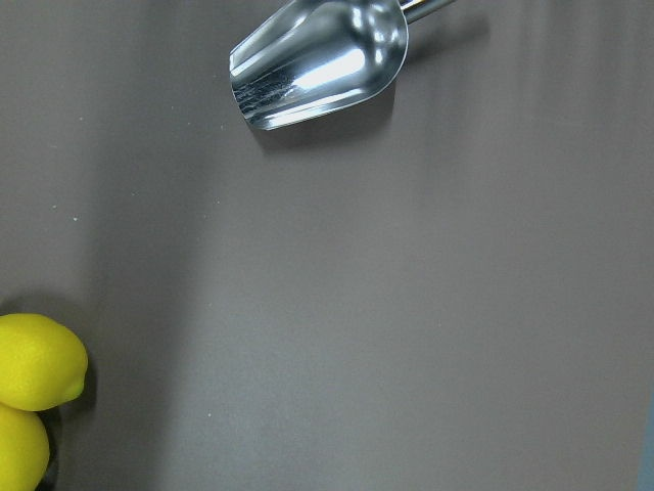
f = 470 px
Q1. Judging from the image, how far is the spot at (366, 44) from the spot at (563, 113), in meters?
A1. About 0.19 meters, straight-line.

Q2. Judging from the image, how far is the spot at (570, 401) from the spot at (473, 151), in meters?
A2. About 0.24 meters, straight-line.

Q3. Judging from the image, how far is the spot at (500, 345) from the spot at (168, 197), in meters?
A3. About 0.31 meters, straight-line.

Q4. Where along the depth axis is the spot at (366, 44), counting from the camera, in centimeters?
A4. It's roughly 38 centimeters from the lens.

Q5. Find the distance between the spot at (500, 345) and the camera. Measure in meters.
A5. Close to 0.42 meters.

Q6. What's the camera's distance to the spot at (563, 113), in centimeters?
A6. Looks like 42 centimeters.

